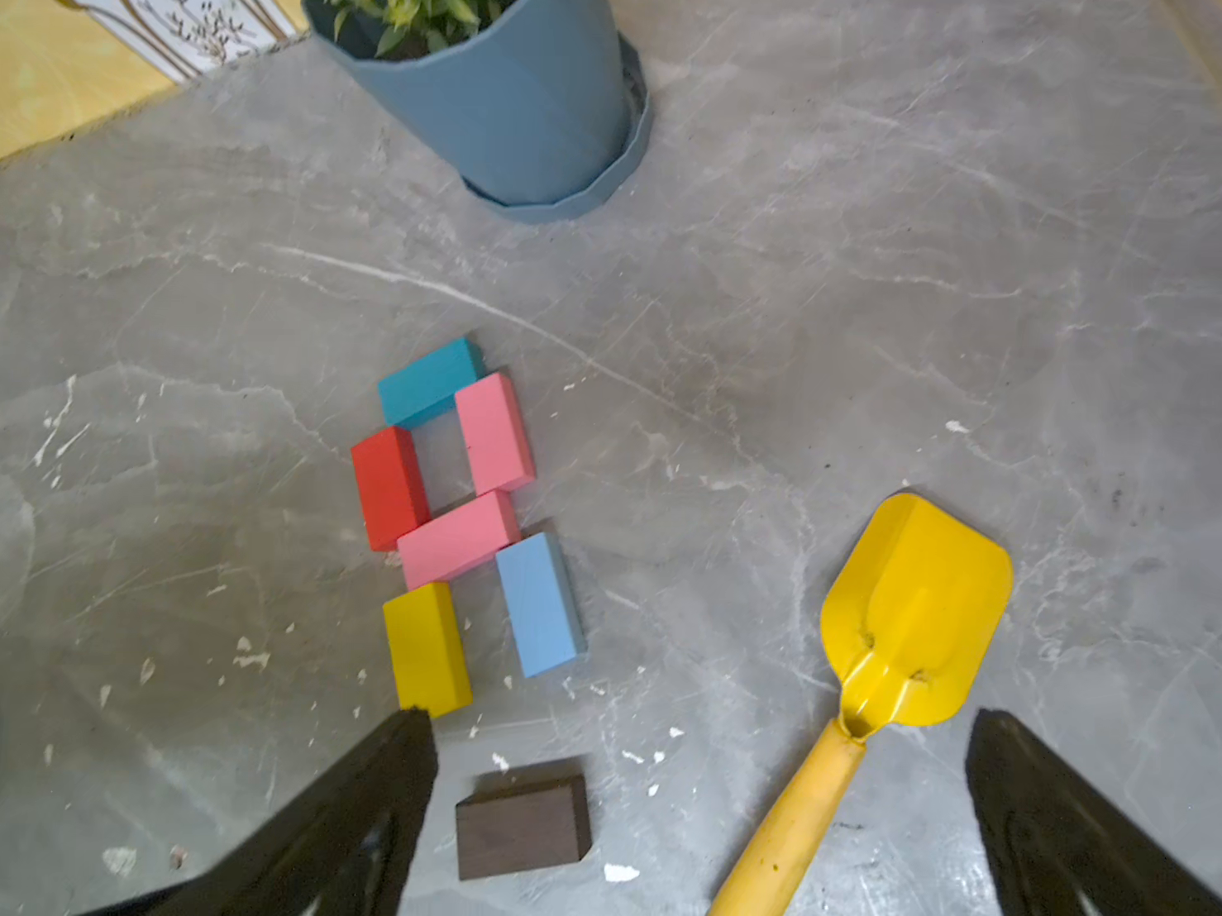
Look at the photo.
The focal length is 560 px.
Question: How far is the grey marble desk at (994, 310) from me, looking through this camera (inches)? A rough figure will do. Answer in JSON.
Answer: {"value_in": 12}

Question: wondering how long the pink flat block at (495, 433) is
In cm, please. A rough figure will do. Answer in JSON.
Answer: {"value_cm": 6}

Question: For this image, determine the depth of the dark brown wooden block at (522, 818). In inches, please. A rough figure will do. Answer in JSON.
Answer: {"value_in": 10}

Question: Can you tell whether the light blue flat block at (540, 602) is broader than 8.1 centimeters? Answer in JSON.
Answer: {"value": false}

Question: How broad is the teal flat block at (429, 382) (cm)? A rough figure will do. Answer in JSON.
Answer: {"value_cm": 3}

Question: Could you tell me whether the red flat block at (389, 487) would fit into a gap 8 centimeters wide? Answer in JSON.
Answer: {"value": true}

